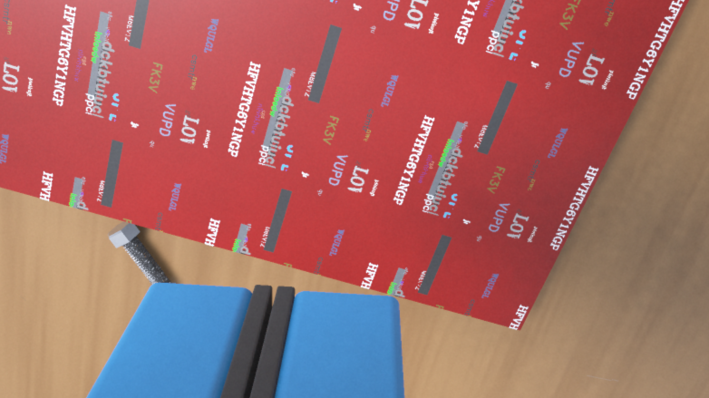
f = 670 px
Does the direction the gripper faces take it within 1 inch of the point at (616,17)? Answer: nope
Does the direction the gripper faces take it within 2 inches of the bolt seen at (137,251)? Answer: nope
Does the direction the gripper faces take it within 1.9 inches of the point at (700,12)? Answer: nope
